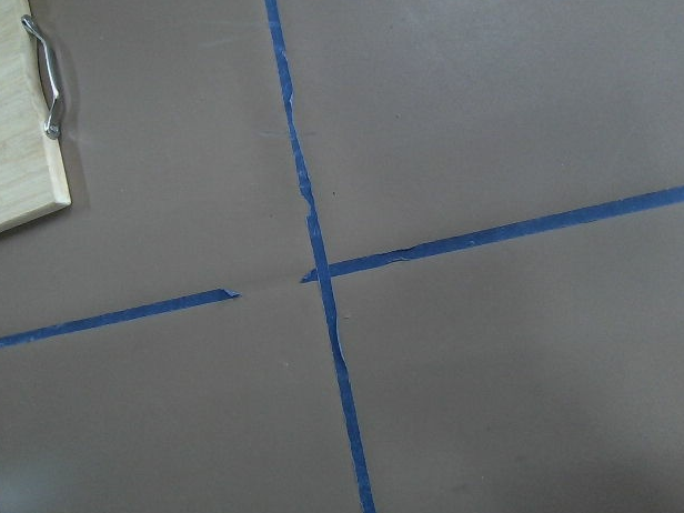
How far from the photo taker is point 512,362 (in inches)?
14.04

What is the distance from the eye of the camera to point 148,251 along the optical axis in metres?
0.441

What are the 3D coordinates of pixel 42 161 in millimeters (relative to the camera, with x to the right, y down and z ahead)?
(-266, -84, 454)

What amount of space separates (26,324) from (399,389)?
35.5 centimetres

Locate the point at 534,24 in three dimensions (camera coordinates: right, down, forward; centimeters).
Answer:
(13.2, -15.9, 35.1)

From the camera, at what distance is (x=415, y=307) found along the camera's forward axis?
375 millimetres

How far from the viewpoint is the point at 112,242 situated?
0.452 meters

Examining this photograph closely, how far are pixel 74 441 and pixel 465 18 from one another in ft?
1.581

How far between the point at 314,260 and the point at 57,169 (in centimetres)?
25.5

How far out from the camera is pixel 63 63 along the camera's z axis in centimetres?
46.7

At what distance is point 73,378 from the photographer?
46.4 cm

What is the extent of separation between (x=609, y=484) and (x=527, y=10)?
0.325 m

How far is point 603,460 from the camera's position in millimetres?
341

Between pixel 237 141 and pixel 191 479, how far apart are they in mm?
282

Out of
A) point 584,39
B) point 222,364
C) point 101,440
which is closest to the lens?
point 584,39

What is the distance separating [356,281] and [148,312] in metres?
0.188

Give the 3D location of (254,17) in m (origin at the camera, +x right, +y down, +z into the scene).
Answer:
(-0.070, -0.193, 0.412)

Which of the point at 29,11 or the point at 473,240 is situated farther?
the point at 29,11

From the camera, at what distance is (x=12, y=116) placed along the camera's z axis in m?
0.466

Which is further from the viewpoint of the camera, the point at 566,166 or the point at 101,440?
the point at 101,440

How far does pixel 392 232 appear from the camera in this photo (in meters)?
0.380

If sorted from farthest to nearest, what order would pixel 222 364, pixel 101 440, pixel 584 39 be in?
pixel 101 440 → pixel 222 364 → pixel 584 39
